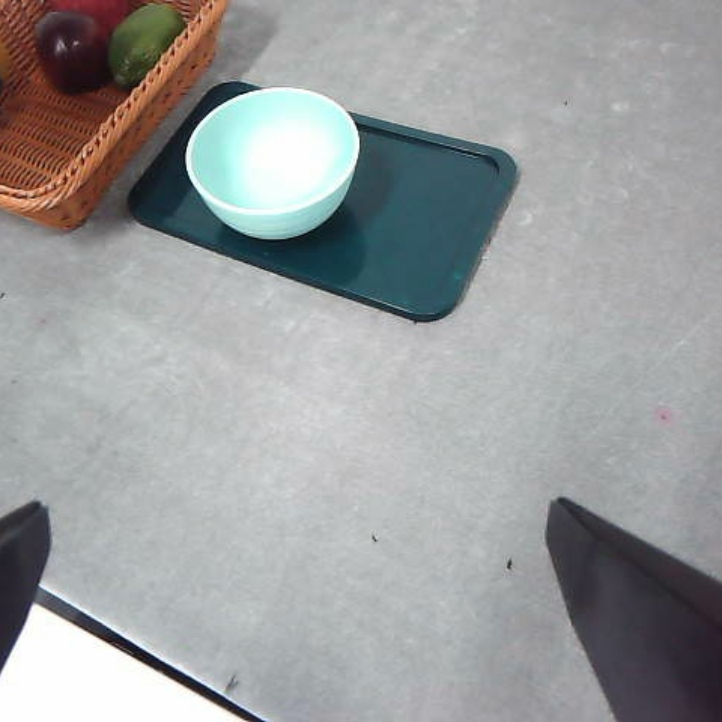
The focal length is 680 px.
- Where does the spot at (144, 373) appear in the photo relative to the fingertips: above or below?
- above
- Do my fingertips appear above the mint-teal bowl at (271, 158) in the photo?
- no
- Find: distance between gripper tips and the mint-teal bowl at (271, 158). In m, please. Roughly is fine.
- around 0.43 m
